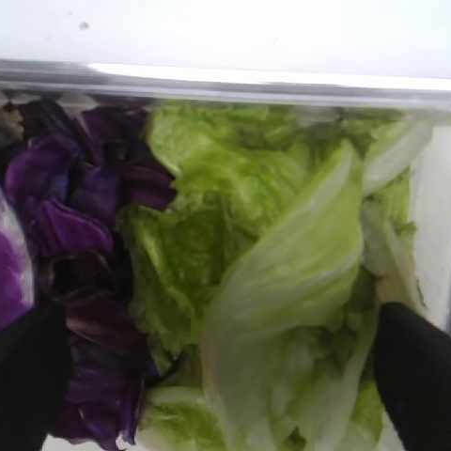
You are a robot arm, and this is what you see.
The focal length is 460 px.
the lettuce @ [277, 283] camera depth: 4.3 inches
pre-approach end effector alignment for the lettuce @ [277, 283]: 0.5 inches to the right, then 0.7 inches up
